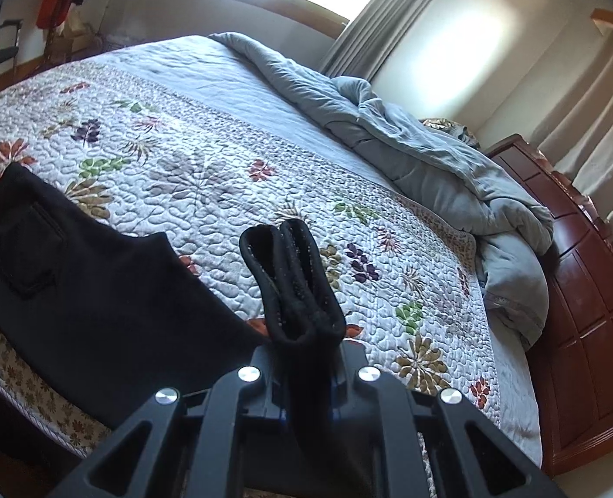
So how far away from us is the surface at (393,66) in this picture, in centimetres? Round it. 160
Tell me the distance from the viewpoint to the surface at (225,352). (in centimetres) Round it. 27
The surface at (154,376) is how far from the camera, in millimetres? 214
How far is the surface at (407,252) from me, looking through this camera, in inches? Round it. 24
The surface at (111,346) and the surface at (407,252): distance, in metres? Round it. 0.60
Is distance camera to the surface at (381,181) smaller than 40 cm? no
